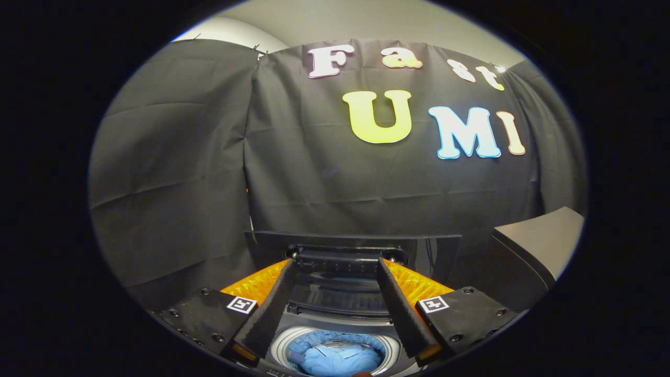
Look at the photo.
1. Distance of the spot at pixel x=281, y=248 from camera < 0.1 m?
no
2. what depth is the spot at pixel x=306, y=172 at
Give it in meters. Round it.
It's 0.72 m away.
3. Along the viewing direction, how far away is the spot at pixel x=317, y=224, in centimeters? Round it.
Around 75 cm.
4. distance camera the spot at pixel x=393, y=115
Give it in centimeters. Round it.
Maybe 68 cm.
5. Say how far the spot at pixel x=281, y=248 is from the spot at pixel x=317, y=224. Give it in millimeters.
Somewhere around 500 mm.
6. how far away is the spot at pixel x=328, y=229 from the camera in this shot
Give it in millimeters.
Close to 752 mm.
